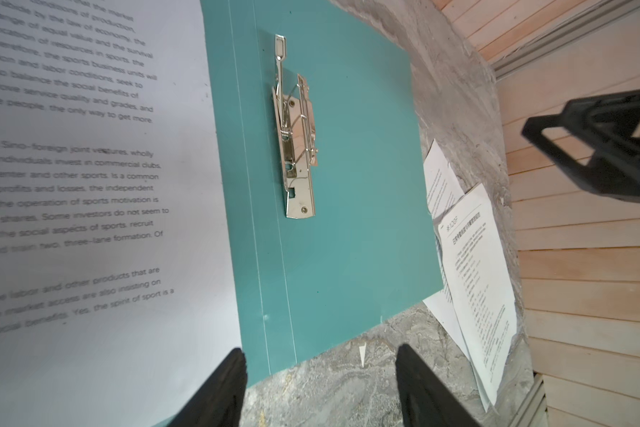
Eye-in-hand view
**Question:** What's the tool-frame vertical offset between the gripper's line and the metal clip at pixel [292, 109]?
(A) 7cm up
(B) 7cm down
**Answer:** A

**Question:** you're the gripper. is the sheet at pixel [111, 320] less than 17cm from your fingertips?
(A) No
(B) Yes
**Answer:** B

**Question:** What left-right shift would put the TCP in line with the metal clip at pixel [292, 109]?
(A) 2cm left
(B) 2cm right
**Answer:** A

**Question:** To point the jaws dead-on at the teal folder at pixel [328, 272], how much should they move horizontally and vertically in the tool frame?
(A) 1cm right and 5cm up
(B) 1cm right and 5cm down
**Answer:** B

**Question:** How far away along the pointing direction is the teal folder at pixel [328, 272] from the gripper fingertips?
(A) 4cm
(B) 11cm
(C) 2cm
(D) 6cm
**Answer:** B

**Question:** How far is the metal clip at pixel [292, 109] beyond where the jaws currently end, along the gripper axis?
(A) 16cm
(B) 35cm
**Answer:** A

